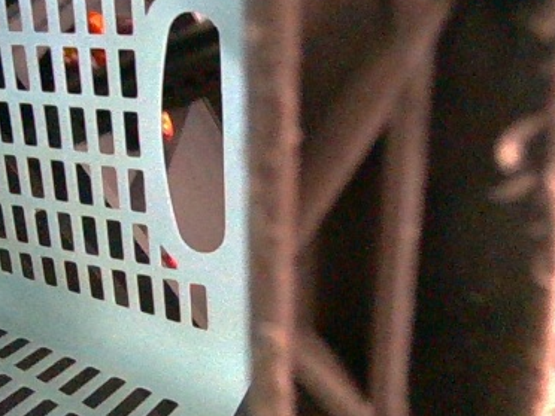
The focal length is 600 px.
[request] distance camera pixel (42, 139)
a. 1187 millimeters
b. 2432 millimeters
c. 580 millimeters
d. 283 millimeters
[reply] d.
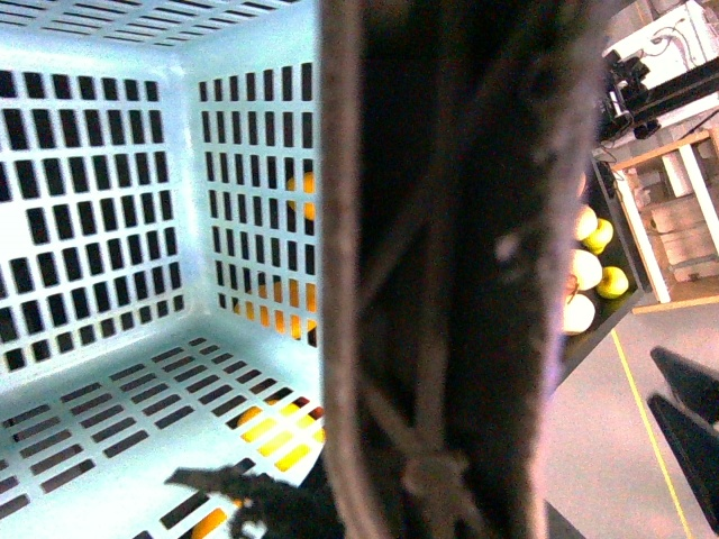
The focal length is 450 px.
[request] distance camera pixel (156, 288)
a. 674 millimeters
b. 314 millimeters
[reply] b.
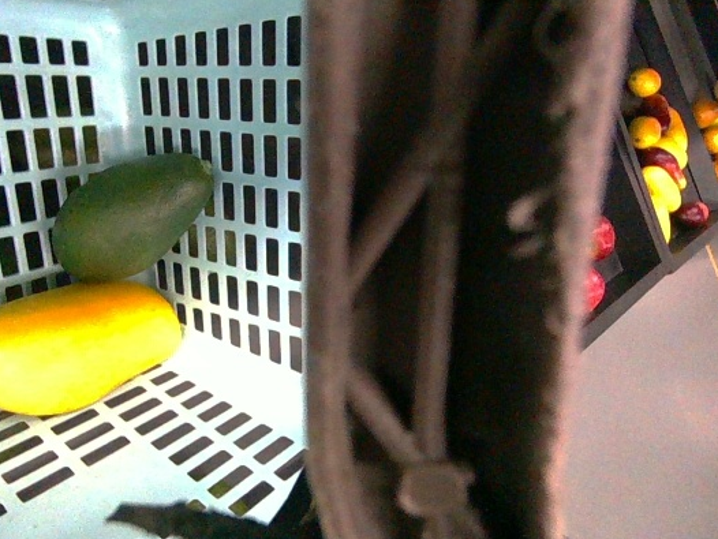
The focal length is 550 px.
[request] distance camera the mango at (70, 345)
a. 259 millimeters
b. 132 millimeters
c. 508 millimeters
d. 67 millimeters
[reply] a.
